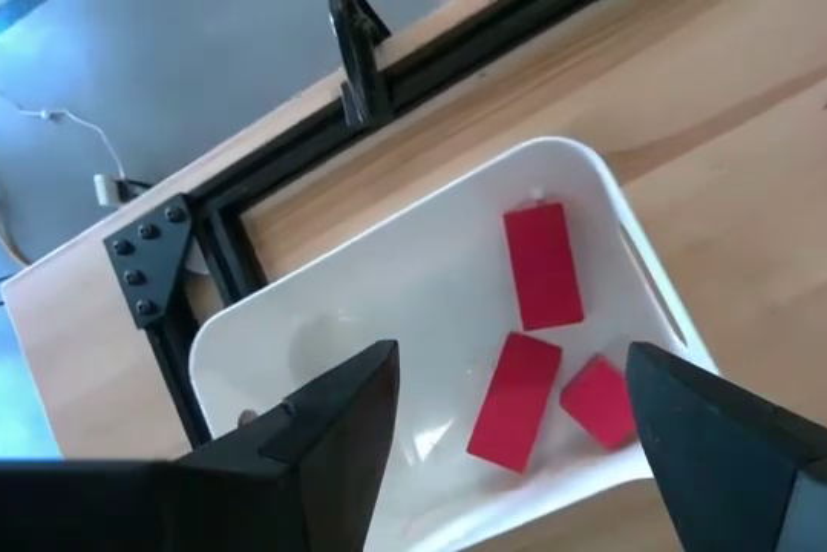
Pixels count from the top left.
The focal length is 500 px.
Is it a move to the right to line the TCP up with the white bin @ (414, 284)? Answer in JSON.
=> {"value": false}
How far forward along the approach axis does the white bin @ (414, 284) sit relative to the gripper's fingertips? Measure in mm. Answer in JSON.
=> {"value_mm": 165}
